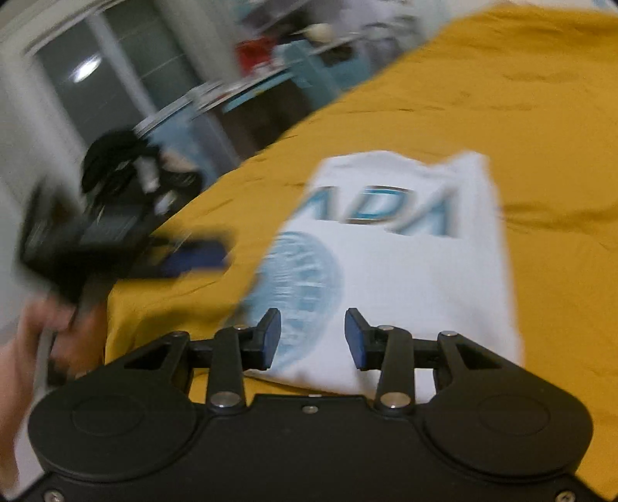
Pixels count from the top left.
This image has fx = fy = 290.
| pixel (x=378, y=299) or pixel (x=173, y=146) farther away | pixel (x=173, y=146) |
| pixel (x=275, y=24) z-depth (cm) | 184 |
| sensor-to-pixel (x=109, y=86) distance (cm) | 153 |
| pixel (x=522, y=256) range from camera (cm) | 17 |
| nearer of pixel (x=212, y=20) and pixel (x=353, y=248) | pixel (x=353, y=248) |
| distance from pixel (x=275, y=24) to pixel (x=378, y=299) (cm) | 257 |
